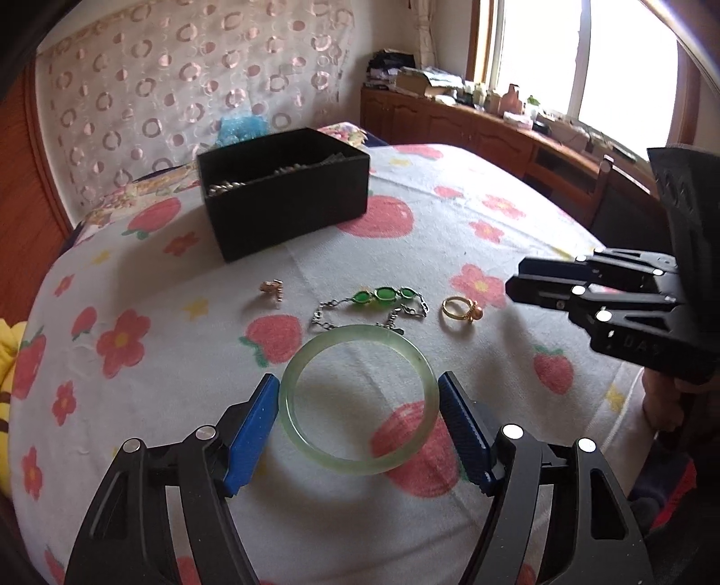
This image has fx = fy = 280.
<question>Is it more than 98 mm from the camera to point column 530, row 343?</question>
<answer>Yes.</answer>
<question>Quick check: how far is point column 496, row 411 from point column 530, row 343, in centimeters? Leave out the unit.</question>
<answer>5.8</answer>
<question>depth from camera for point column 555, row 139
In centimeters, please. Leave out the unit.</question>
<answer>101.3</answer>
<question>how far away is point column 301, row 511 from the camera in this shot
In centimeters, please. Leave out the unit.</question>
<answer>9.3</answer>
